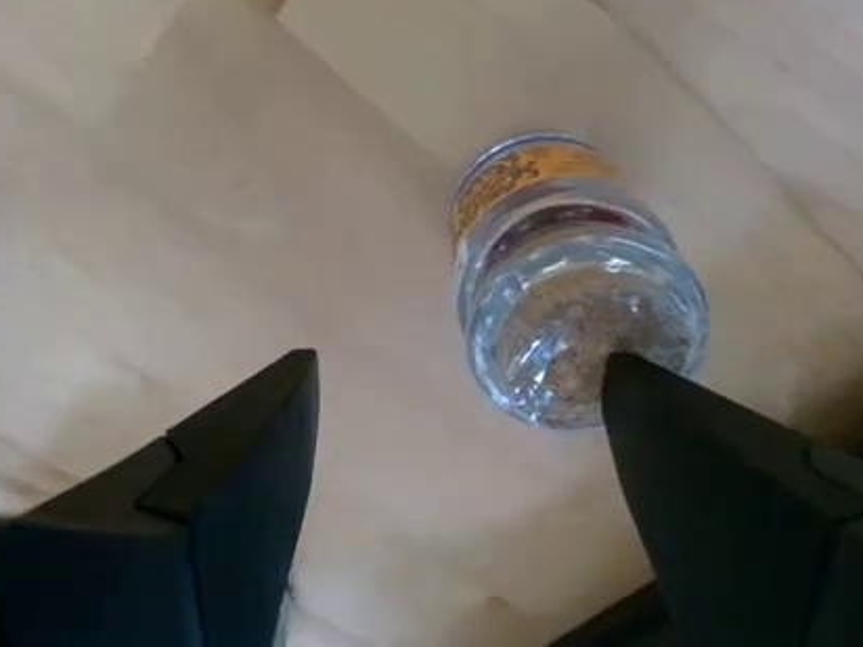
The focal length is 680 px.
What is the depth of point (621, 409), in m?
0.100
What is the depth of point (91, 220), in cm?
15.8
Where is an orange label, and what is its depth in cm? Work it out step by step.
Pixel: (537, 164)
Opposite edges: (456, 209), (593, 151)
Size in pixels = sqrt((593 - 456)**2 + (209 - 151)**2) = 149 px
Real size ~ 3.1 cm
Distance = focal length * real size / size in pixels = 680 * 3.1 / 149 = 14.1 cm
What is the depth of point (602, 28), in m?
0.136
